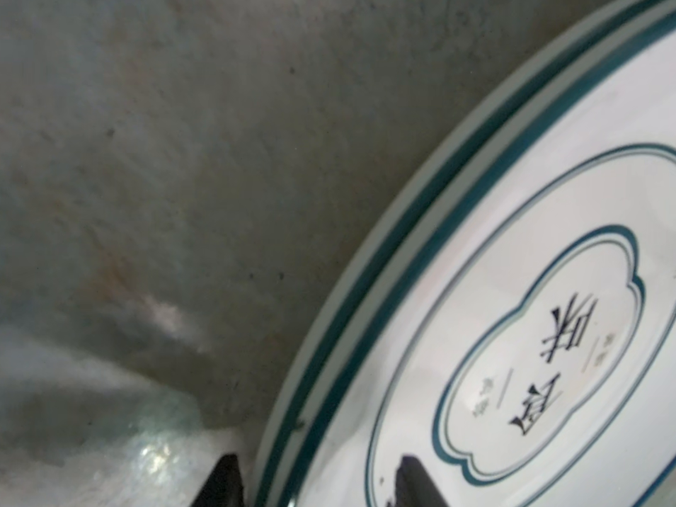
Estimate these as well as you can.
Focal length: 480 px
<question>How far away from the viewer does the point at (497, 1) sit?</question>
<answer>9.1 centimeters</answer>
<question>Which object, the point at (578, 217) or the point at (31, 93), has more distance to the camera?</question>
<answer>the point at (578, 217)</answer>
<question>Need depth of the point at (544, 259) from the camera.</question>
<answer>12.1 centimeters</answer>
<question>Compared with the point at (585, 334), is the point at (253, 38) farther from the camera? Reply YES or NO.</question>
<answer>NO</answer>
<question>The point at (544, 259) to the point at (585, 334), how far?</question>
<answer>4.3 centimeters</answer>
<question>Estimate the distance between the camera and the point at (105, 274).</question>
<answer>7.8 centimeters</answer>
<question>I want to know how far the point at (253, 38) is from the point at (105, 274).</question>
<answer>4.3 centimeters</answer>
